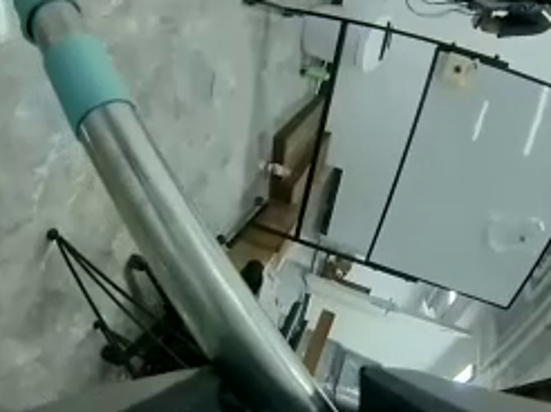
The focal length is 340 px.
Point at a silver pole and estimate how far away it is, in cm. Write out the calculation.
Position in the image: (269, 377)
Edge pixels: (202, 345), (258, 307)
Span in the image = √((258 − 202)² + (345 − 307)²) = 68 px
Physical span ≈ 1.6 cm
Depth = focal length × physical span / span in the image = 340 × 1.6 / 68 = 8.0 cm
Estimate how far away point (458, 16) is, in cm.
222.8
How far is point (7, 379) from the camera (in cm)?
72.0
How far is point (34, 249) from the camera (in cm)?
74.5
